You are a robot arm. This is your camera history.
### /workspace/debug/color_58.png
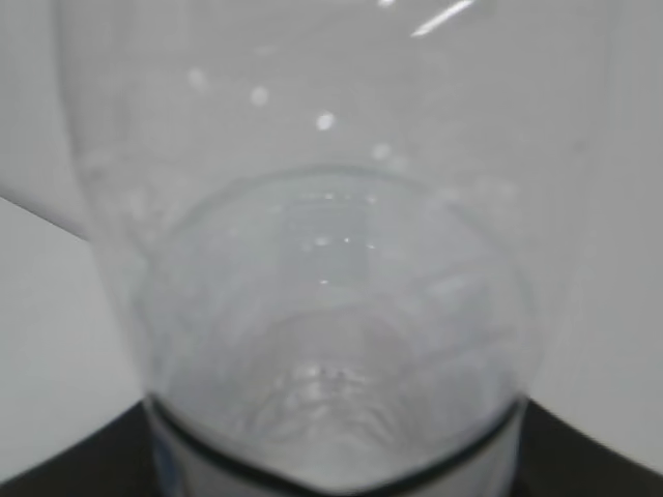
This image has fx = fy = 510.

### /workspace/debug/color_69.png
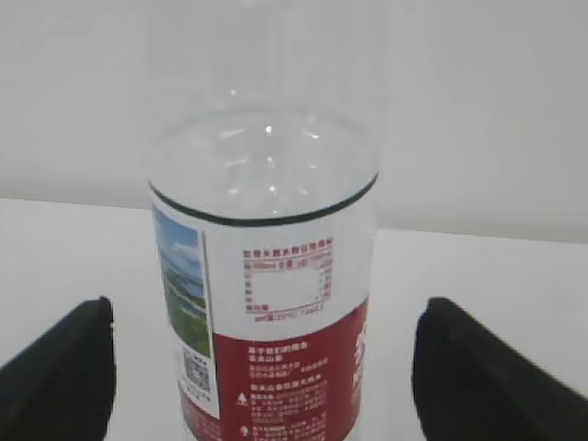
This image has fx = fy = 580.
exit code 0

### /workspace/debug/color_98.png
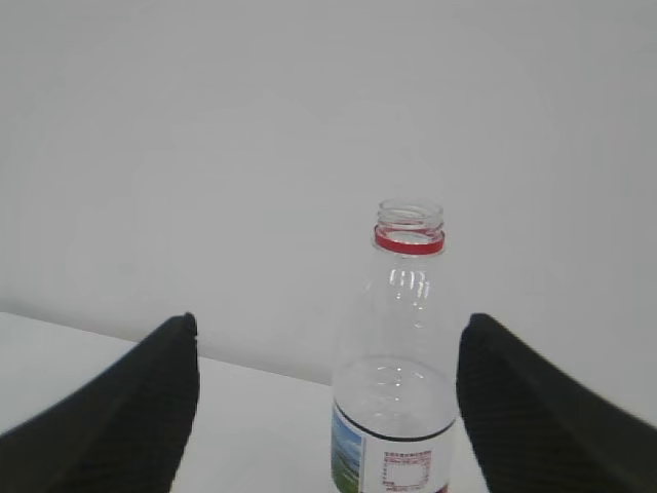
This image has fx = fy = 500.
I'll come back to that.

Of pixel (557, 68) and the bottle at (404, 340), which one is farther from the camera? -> Between the bottle at (404, 340) and pixel (557, 68), the one lying at greater depth is pixel (557, 68).
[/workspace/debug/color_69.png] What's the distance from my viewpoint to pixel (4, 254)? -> The picture puts pixel (4, 254) at a depth of 330 millimeters.
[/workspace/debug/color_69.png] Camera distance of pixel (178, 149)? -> In camera coordinates, pixel (178, 149) has a depth of 358 millimeters.
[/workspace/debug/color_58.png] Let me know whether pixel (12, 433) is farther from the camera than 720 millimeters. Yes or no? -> No.
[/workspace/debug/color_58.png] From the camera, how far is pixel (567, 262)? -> The range from the camera to pixel (567, 262) is 338 millimeters.
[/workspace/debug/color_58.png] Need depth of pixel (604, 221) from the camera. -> Pixel (604, 221) appears at a camera distance of 323 millimeters.
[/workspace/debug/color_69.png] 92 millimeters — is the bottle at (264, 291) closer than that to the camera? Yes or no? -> No.
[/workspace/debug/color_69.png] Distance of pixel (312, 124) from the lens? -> Pixel (312, 124) appears at a camera distance of 334 millimeters.
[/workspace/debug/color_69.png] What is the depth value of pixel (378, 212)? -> Pixel (378, 212) has a depth from the camera of 362 millimeters.
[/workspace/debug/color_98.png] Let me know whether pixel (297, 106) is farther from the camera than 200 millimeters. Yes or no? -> Yes.
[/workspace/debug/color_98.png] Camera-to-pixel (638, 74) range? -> Looking through the camera, pixel (638, 74) is about 334 millimeters away.
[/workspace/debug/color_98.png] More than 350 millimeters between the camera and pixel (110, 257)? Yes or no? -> Yes.
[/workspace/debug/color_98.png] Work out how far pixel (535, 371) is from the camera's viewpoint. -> Pixel (535, 371) is at a depth of 88 millimeters.
